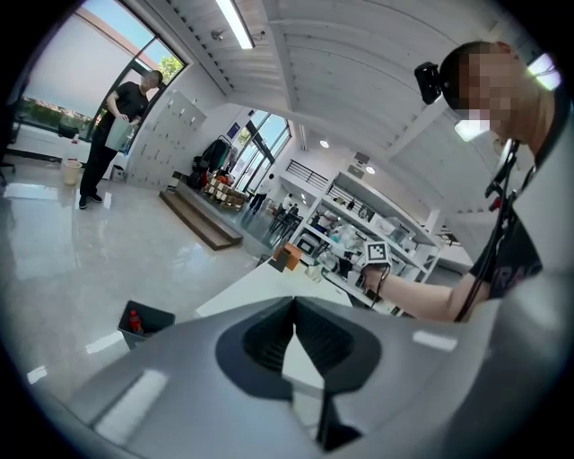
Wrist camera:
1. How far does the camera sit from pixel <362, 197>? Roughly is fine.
195 cm
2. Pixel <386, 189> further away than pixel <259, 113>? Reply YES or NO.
YES
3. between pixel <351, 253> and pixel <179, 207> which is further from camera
Pixel <179, 207>
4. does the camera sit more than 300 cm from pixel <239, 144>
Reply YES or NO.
YES
